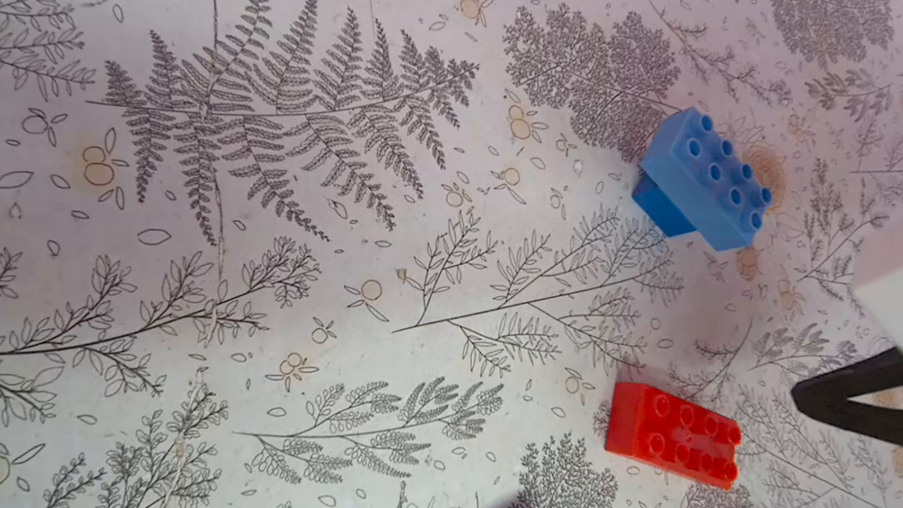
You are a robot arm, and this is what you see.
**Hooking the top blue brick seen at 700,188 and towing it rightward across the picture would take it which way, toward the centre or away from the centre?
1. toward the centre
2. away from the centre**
2

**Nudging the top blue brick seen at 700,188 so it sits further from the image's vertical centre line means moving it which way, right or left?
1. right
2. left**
1

